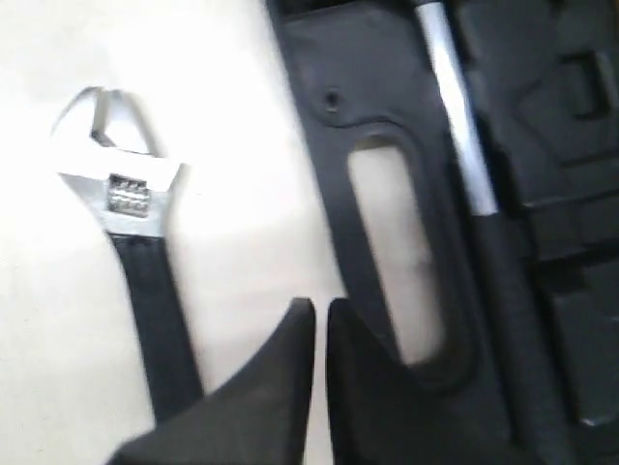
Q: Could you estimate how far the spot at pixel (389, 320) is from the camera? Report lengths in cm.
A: 18.8 cm
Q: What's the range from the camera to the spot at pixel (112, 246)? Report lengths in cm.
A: 20.4 cm
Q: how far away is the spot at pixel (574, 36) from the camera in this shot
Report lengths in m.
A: 0.194 m
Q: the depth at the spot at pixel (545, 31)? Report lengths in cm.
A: 19.0 cm
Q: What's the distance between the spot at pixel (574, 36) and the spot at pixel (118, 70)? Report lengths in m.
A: 0.189 m
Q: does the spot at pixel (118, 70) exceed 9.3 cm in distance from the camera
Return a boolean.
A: true
